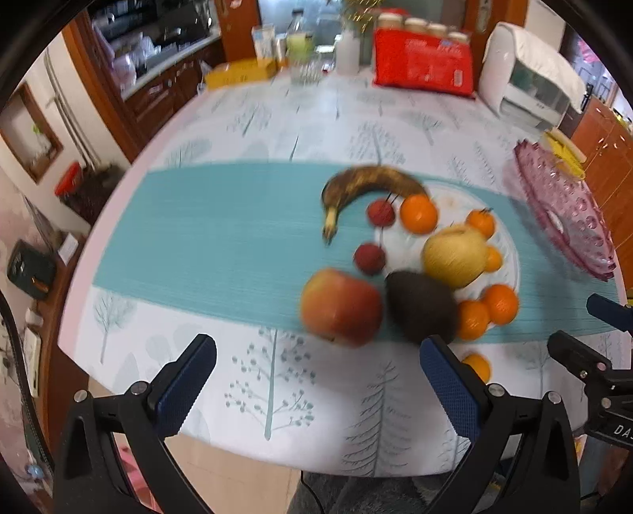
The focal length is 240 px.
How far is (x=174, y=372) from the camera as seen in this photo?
0.247 ft

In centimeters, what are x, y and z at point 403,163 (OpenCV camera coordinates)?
(12.8, -15.2, 31.5)

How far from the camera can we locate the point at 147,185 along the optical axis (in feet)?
1.081

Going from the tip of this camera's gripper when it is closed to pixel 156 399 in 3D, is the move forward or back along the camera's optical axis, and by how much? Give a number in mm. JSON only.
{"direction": "back", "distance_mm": 71}

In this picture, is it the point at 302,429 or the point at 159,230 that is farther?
the point at 159,230

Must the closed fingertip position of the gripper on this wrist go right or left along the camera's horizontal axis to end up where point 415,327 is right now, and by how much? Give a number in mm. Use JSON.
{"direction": "right", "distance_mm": 80}

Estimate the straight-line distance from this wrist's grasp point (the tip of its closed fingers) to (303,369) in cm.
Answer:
9.4

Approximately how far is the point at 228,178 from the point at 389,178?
0.219 meters

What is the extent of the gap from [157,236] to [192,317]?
5.38 inches

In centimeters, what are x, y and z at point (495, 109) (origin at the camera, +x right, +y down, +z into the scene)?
(47.6, -41.9, 40.2)

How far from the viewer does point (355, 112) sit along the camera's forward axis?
38.3 centimetres

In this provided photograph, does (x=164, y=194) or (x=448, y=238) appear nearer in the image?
(x=448, y=238)

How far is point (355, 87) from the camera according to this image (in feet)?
1.449

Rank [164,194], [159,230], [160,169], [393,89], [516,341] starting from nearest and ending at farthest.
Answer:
[516,341], [159,230], [164,194], [160,169], [393,89]

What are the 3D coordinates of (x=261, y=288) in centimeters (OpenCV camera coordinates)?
(-5.4, 2.0, 24.1)

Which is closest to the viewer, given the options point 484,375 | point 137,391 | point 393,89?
point 137,391

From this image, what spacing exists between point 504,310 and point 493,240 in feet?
0.378

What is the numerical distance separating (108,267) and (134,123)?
113.3cm

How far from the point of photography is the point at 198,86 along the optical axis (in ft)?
4.194

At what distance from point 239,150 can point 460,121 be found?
45.5 cm

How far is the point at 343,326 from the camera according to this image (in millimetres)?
166

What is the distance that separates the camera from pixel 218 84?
48.0 cm

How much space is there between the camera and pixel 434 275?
0.199 m

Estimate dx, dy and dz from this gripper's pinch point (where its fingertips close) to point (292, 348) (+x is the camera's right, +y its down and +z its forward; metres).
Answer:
(-0.020, 0.039, 0.083)

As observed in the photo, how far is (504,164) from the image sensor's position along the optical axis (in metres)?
0.324

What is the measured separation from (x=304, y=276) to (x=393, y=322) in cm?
9.7
